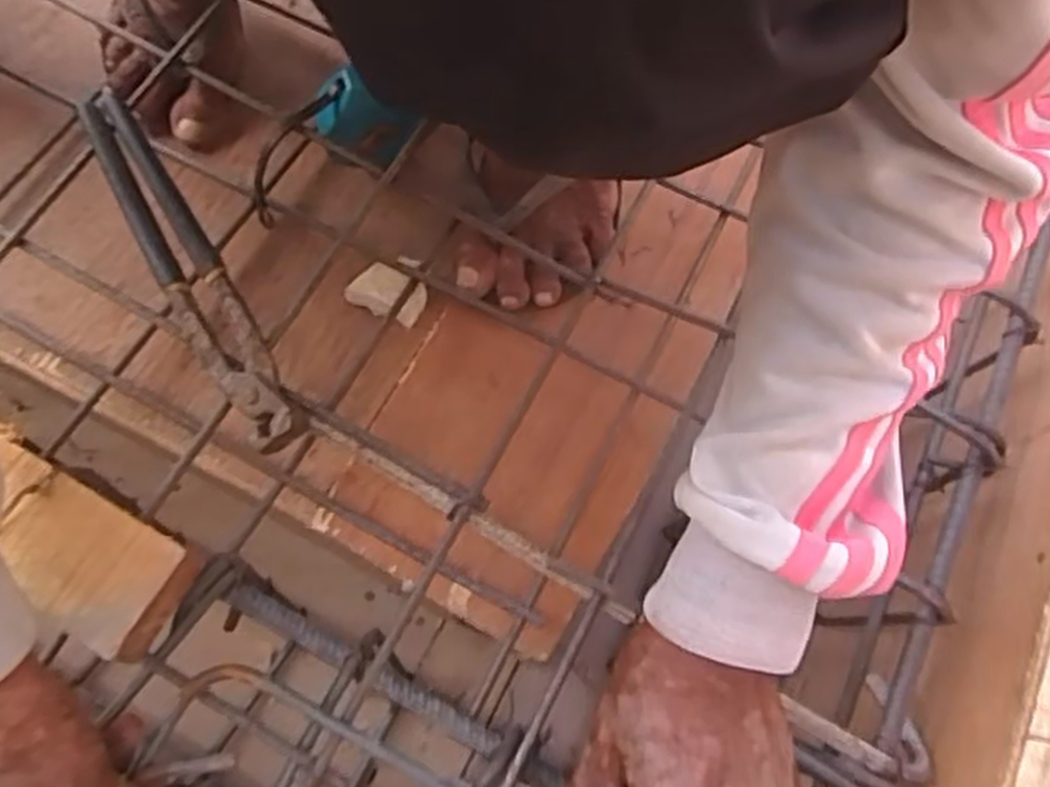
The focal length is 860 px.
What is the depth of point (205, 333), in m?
0.476
